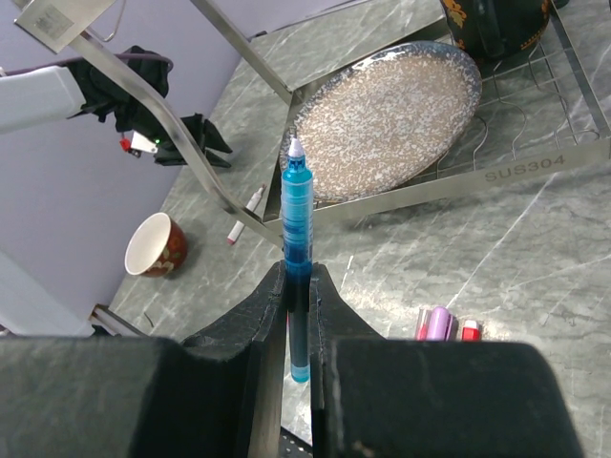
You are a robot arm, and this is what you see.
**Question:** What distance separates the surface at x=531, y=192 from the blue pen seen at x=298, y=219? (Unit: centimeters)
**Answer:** 35.1 cm

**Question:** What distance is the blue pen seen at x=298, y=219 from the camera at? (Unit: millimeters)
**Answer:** 116 mm

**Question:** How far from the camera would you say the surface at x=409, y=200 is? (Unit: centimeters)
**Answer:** 39.7 cm

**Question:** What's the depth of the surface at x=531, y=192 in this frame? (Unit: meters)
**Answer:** 0.381 m

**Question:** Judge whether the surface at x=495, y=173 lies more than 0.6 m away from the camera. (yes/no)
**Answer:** no

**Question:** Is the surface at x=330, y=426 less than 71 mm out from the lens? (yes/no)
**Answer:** yes

